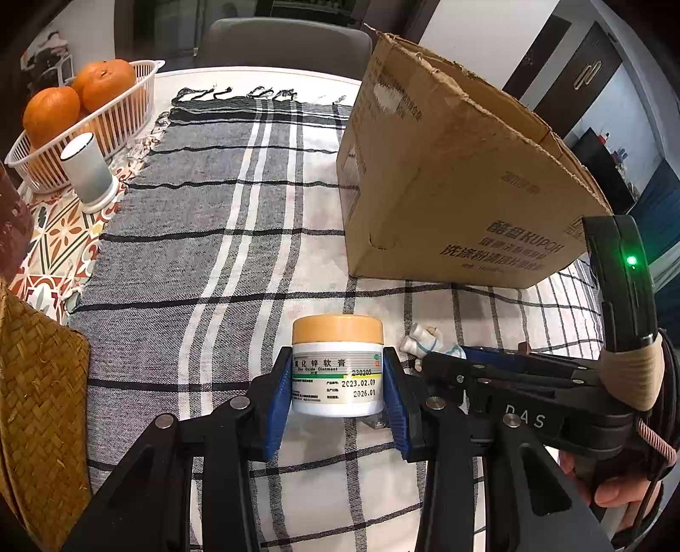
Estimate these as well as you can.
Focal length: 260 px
Measured across, the orange lid at pixel (317, 328) comes to 0.010 meters.
In real life, the orange lid at pixel (317, 328) is about 0.036 meters long.
For the jar at pixel (336, 349), the width is 0.035 meters.
